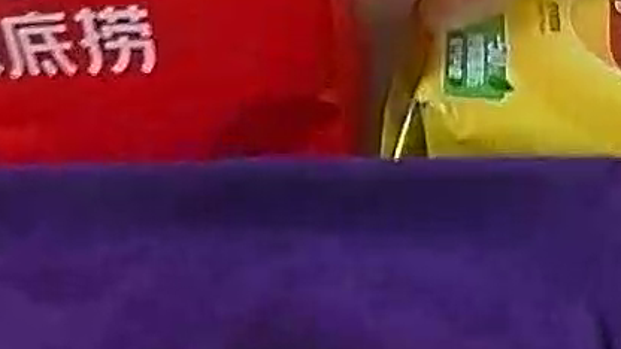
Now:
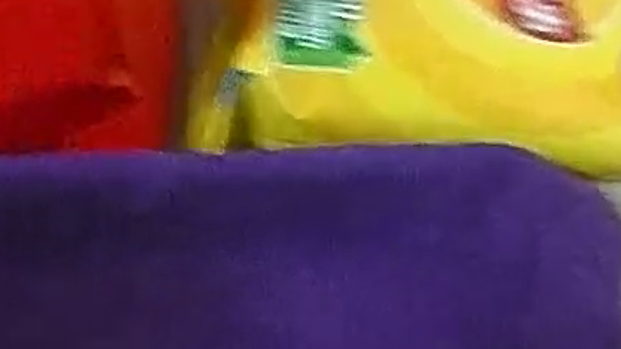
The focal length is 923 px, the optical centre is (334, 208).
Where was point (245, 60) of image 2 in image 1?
[421, 93]
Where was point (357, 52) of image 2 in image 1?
[505, 89]
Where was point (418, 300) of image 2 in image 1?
[552, 273]
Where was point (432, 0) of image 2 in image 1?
[563, 53]
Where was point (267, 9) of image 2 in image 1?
[439, 57]
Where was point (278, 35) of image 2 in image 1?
[446, 75]
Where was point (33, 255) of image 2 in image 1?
[249, 237]
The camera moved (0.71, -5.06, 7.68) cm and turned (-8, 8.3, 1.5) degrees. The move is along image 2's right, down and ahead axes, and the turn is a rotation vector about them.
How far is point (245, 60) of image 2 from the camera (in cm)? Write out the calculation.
In image 1: (421, 93)
Lens distortion: small
Without the rotation = (421, 93) rotated by (8, -8.3, -1.5) degrees = (283, -41)
Parallax in y = -41 − 60 = -101 px
Pixels from centre = -41 − 208 = -249 px
Depth = (focal length × move down − pixels from centre × move ahead) ÷ parallax = (923 × (-5.06) − (-249) × 7.68) ÷ (-101) = (-4670.38 − (-1912.32)) ÷ (-101) = -2758.06 ÷ (-101) = 27.3 cm
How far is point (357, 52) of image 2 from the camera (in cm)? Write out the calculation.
In image 1: (505, 89)
Lens distortion: small
Without the rotation = (505, 89) rotated by (8, -8.3, -1.5) degrees = (367, -45)
Parallax in y = -45 − 52 = -97 px
Pixels from centre = -45 − 208 = -253 px
Depth = (focal length × move down − pixels from centre × move ahead) ÷ parallax = (923 × (-5.06) − (-253) × 7.68) ÷ (-97) = (-4670.38 − (-1943.04)) ÷ (-97) = -2727.34 ÷ (-97) = 28.1 cm
